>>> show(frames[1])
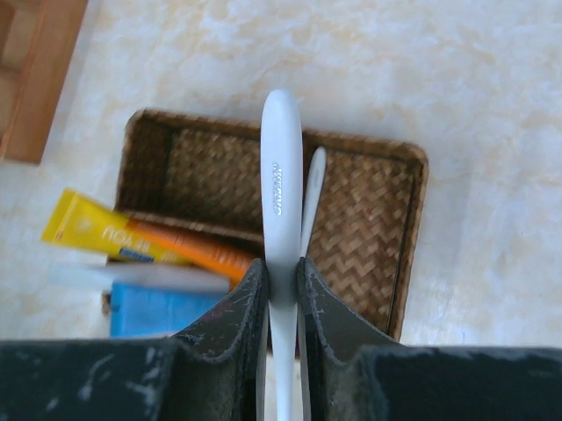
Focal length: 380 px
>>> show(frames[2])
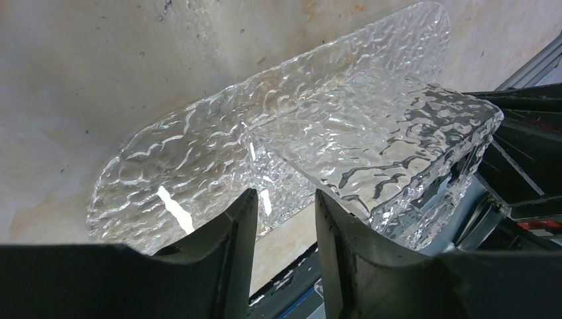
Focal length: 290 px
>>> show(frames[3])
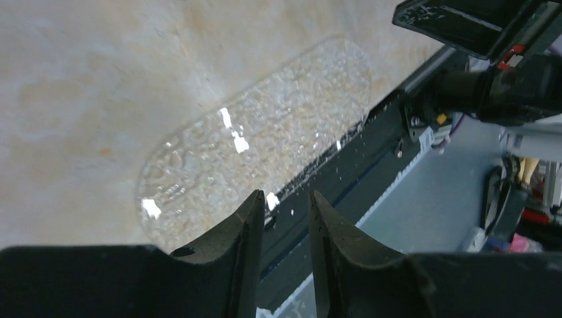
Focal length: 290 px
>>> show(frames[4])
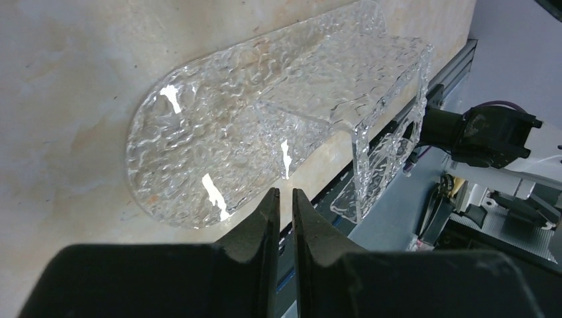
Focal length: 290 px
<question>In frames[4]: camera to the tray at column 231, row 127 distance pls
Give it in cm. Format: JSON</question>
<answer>{"estimate_cm": 19.7}</answer>
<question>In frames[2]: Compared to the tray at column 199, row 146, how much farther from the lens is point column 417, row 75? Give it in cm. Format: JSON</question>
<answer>{"estimate_cm": 9.9}</answer>
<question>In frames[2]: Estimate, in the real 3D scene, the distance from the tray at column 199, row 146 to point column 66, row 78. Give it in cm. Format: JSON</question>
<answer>{"estimate_cm": 6.0}</answer>
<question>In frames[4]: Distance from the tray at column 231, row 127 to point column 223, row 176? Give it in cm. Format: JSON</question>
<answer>{"estimate_cm": 3.7}</answer>
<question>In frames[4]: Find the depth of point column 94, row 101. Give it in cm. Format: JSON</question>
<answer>{"estimate_cm": 13.3}</answer>
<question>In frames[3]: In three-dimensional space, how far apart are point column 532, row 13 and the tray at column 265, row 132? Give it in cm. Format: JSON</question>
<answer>{"estimate_cm": 21.5}</answer>
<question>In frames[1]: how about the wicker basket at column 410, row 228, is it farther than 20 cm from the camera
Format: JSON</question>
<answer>{"estimate": true}</answer>
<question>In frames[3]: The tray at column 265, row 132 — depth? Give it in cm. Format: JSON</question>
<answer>{"estimate_cm": 27.7}</answer>
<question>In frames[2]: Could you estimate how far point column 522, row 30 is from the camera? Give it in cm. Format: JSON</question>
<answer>{"estimate_cm": 35.3}</answer>
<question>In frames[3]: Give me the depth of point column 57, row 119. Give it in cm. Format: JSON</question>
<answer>{"estimate_cm": 17.8}</answer>
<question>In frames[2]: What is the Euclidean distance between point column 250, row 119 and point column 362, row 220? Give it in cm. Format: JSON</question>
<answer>{"estimate_cm": 8.0}</answer>
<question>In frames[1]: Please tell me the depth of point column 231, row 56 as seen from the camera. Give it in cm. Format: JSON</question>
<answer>{"estimate_cm": 41.1}</answer>
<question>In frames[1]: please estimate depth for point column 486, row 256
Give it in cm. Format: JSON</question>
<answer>{"estimate_cm": 35.4}</answer>
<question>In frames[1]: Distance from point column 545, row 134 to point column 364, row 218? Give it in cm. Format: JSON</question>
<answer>{"estimate_cm": 18.7}</answer>
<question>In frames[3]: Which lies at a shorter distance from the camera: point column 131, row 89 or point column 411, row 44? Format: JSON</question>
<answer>{"estimate": "point column 131, row 89"}</answer>
